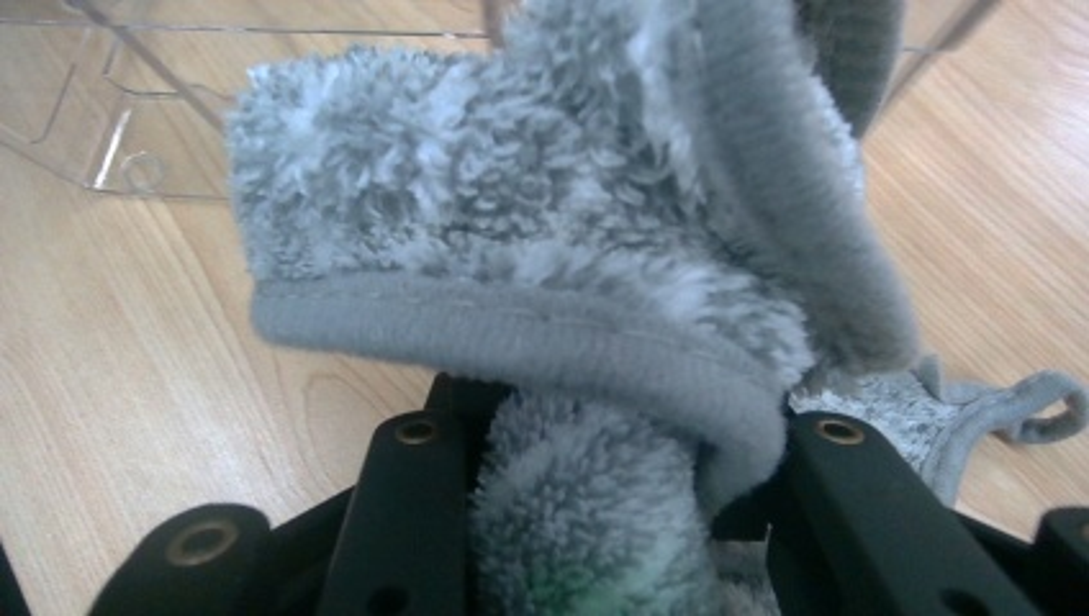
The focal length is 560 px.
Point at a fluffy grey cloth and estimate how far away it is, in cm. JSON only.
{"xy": [553, 216], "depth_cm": 6.4}
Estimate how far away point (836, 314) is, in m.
0.071
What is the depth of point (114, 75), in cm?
21.3
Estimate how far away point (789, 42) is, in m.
0.057
